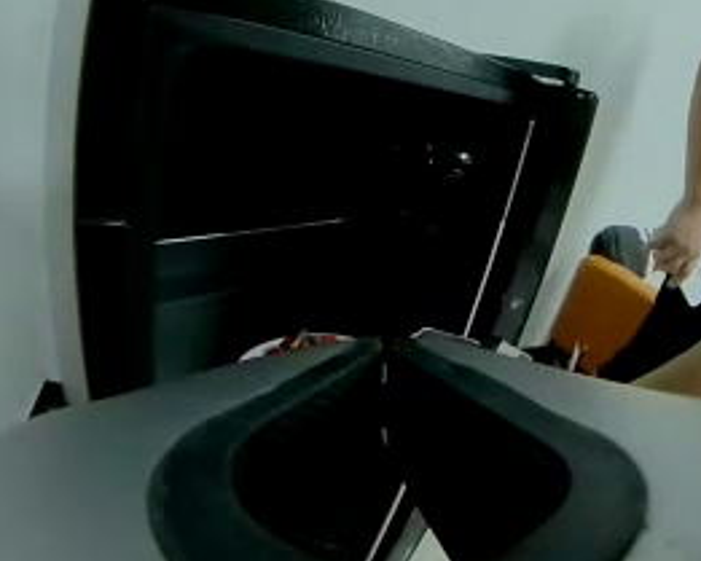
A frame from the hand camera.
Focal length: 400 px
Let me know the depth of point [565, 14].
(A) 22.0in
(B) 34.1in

(B) 34.1in

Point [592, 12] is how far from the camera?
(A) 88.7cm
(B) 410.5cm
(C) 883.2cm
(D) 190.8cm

(A) 88.7cm

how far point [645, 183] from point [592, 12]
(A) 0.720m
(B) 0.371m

(A) 0.720m

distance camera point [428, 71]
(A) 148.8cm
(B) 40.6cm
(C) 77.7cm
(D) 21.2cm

(D) 21.2cm

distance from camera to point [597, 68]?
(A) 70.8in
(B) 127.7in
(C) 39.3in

(C) 39.3in

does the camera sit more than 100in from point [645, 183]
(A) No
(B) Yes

(A) No

